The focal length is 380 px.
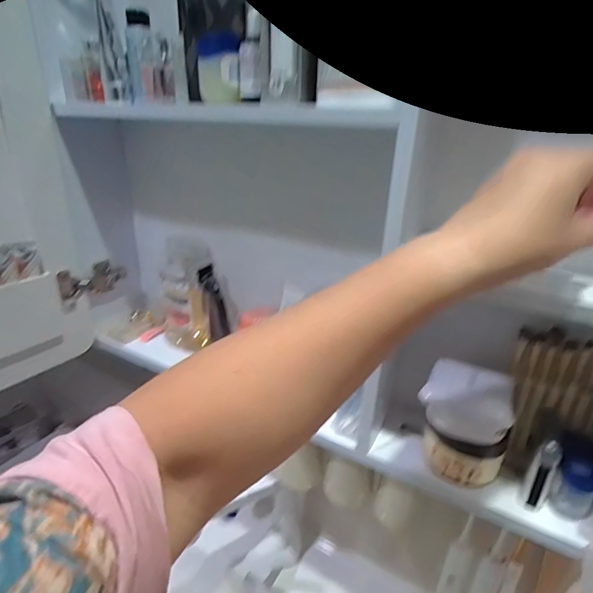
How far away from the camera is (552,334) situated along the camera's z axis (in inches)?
14.29

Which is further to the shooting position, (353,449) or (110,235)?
(110,235)

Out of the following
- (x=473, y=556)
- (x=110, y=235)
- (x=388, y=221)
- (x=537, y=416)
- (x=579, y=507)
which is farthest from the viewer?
(x=110, y=235)

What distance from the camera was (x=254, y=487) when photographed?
53.0cm

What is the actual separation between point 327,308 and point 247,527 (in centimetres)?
65.7

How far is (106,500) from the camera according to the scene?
16.8cm

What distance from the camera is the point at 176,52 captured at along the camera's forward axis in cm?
44.5

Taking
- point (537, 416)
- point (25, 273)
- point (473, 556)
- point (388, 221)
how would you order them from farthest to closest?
point (25, 273), point (473, 556), point (537, 416), point (388, 221)

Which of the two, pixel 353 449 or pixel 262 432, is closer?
pixel 262 432

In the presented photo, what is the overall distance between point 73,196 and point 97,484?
489mm

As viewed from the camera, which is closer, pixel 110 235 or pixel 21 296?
pixel 21 296

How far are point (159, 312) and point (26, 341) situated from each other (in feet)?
0.62

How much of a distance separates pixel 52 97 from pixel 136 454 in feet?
1.63

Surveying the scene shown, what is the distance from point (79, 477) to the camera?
0.561ft

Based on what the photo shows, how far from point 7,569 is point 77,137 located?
1.757 ft

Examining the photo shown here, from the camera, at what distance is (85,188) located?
0.55 meters

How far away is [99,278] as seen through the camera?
594 millimetres

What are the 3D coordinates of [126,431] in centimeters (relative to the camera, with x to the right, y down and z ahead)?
(-8.5, 6.7, 19.1)

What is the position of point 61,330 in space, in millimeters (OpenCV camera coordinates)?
(-343, 50, 558)

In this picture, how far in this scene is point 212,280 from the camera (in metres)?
0.54

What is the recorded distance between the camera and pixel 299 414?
0.21 metres

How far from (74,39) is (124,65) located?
8.8 cm

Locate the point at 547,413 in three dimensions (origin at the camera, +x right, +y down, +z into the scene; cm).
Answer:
(25.5, 11.9, 38.9)
